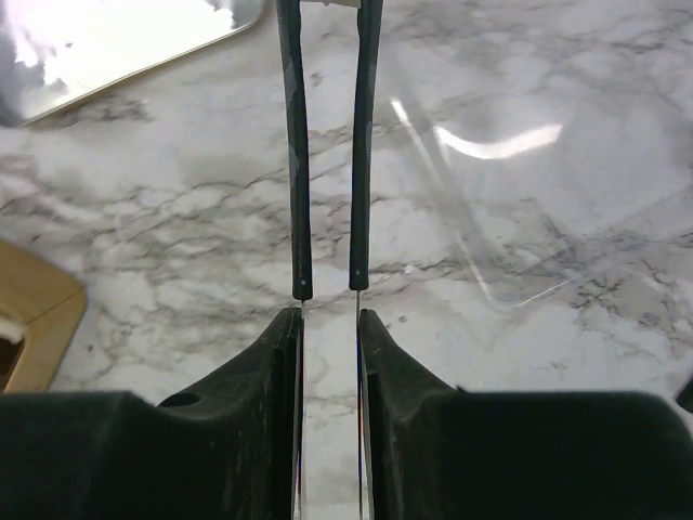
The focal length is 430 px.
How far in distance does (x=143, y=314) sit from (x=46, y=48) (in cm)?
17.2

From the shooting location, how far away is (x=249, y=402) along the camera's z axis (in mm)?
71

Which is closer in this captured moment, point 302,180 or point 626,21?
point 302,180

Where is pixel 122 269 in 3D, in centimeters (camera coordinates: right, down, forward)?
(-15.4, 0.4, 28.6)

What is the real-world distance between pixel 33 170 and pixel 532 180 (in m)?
0.319

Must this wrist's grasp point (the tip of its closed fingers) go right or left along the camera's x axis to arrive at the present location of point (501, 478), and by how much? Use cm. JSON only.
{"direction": "right", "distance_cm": 1.7}

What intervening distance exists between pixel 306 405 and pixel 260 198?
158 mm

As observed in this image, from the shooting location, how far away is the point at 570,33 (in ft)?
0.812

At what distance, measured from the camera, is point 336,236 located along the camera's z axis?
281mm

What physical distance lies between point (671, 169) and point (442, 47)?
0.557ft

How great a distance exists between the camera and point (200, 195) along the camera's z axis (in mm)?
272

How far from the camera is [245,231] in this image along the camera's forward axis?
27.9 cm

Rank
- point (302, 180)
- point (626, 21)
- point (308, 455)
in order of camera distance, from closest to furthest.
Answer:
point (302, 180) < point (626, 21) < point (308, 455)

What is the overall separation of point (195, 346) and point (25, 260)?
0.397 ft

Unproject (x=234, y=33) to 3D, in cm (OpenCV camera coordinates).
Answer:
(-6.7, -13.3, 24.3)

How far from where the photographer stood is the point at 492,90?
0.256m

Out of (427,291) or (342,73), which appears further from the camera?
(427,291)

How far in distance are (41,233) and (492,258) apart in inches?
11.85

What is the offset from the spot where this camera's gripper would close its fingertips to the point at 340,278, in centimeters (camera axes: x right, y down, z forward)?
(-0.1, -0.9, 14.1)

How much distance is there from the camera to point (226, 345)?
0.303 meters

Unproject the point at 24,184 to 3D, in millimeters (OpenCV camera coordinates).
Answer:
(-208, -50, 268)

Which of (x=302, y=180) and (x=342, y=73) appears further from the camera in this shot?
(x=342, y=73)

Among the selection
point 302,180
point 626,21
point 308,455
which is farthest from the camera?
point 308,455

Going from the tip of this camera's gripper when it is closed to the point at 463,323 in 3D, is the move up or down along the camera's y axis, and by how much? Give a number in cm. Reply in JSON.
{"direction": "down", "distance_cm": 2.3}

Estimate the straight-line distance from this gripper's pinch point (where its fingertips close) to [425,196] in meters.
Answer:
0.150

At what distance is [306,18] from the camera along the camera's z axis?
24.3 centimetres

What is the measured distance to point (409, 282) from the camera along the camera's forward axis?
292 millimetres
